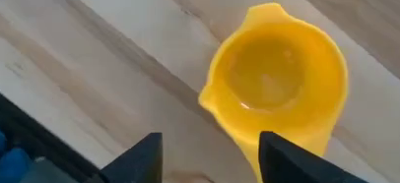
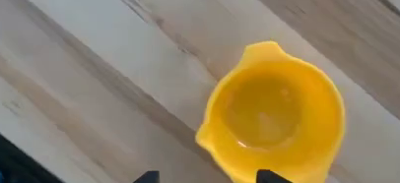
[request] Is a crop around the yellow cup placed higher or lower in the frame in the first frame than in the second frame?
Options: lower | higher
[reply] higher
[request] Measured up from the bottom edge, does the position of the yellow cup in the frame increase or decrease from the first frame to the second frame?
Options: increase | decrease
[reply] decrease
